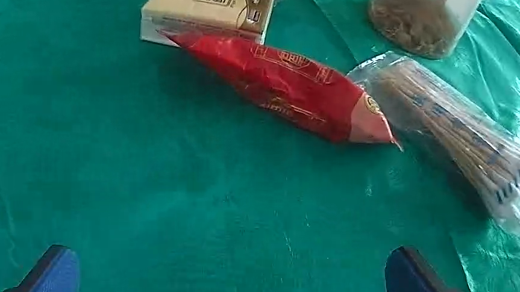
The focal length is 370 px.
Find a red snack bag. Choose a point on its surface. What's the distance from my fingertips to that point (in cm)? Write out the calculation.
Where the fingertips would meet: at (230, 238), depth ~ 13.1 cm
Red snack bag: at (310, 94), depth ~ 18.0 cm
Ahead = object depth - fingertip depth = 18.0 - 13.1 = 4.9 cm
Right of the fingertips ~ 3.9 cm
Down from the fingertips ~ -5.8 cm
Straight-line distance = sqrt(ahead**2 + right**2 + down**2) = sqrt(4.9**2 + 3.9**2 + (-5.8)**2) = 8.5 cm
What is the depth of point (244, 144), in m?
0.181
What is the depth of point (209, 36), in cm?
18.1
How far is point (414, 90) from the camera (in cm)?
19.0
